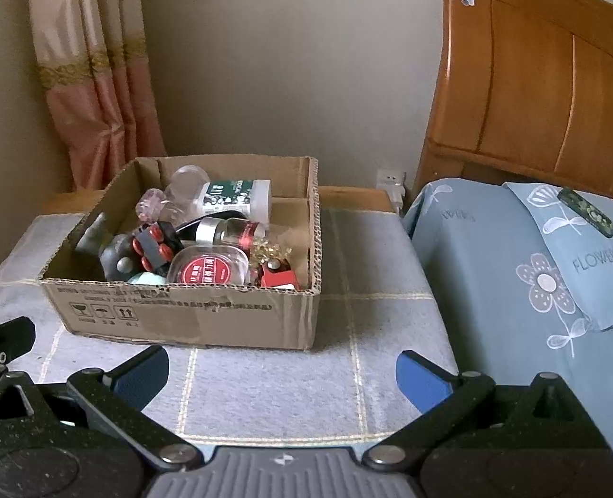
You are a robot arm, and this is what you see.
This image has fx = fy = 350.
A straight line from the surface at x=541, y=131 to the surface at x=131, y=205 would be 89.7cm long.
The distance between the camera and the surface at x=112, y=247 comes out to 30.5cm.
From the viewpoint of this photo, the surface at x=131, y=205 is 43.3cm away.
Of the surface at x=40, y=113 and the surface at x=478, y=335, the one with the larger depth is the surface at x=40, y=113.
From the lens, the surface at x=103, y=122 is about 63.4cm away.
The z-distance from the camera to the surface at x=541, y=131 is 70.5cm.
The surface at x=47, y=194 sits 65.8cm from the camera.
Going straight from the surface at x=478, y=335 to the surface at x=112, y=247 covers 49.3cm.
